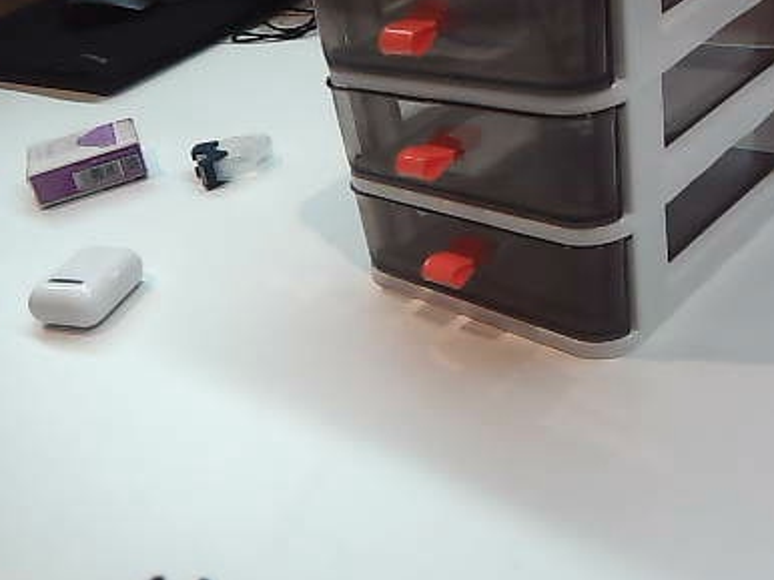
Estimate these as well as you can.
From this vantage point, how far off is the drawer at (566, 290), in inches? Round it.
About 13 in.
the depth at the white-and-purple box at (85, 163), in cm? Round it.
It's 58 cm away.
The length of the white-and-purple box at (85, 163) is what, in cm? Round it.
I'd guess 7 cm.
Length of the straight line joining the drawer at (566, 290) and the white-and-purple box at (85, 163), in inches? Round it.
14 in
